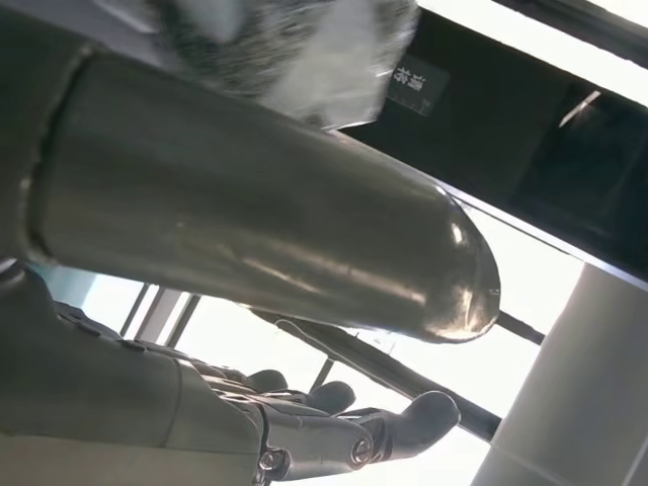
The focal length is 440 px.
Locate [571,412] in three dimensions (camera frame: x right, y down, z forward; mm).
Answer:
(1230, 843, 2125)

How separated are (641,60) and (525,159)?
300.6 cm

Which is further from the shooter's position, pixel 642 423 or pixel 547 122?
pixel 642 423

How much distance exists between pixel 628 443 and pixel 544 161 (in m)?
2.336

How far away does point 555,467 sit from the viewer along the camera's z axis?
83.07 inches

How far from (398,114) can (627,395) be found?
2.344 meters

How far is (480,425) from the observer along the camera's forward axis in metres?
2.450

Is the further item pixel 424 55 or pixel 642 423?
pixel 642 423

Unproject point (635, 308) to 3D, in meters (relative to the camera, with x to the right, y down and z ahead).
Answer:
(1.539, 0.323, 2.116)

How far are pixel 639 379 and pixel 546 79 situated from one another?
229.3 cm

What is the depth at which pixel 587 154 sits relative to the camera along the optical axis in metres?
0.389

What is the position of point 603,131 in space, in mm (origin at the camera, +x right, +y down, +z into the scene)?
(251, -100, 387)

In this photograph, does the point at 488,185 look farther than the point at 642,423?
No

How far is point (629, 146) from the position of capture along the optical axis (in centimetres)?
38.3

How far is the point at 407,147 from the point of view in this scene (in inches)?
16.28

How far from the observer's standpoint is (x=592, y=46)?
8.822 feet

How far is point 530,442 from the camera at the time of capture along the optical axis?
215.0 cm

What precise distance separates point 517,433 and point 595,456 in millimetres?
366

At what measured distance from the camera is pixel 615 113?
0.385m

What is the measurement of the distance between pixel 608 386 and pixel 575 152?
7.276 feet

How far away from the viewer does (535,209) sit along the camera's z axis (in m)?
0.396
